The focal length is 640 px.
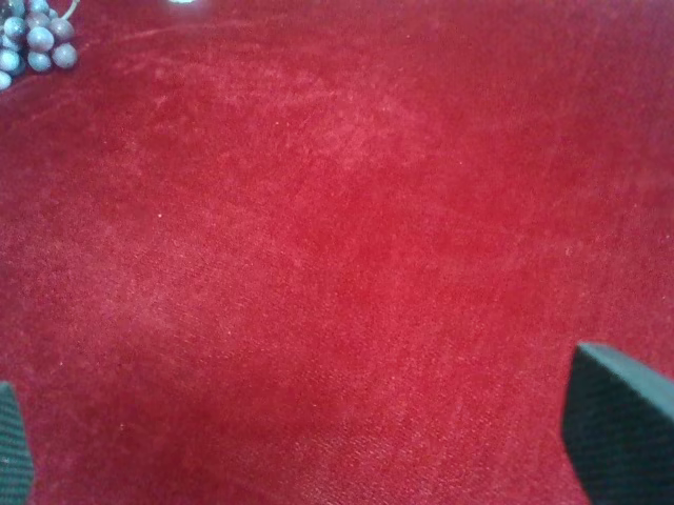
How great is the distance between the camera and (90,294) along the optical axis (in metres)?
0.41

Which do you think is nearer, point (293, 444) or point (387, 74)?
point (293, 444)

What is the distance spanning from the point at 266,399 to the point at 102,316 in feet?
0.39

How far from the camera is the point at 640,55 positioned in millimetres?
509

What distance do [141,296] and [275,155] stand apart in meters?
0.14

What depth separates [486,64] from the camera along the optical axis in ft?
1.67

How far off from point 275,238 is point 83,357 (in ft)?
0.45

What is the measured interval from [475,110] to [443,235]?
0.12 m

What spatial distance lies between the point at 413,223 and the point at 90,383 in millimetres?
223

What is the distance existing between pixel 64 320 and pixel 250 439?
0.469ft

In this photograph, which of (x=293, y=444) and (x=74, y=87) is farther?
(x=74, y=87)

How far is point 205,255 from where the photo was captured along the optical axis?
16.66 inches

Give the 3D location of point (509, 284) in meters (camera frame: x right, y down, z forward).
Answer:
(0.103, 0.012, 0.403)

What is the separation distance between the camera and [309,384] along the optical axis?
0.37 metres

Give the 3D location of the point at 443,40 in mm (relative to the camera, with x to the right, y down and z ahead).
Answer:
(81, -183, 526)

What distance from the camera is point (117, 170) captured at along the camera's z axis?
18.34 inches

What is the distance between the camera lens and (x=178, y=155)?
472 mm

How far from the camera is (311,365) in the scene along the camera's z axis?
37.9cm

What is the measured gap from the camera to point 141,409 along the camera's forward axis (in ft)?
1.21

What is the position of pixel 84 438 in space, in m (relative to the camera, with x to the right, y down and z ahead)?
(-0.143, 0.095, 0.360)

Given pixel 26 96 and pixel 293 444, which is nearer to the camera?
pixel 293 444
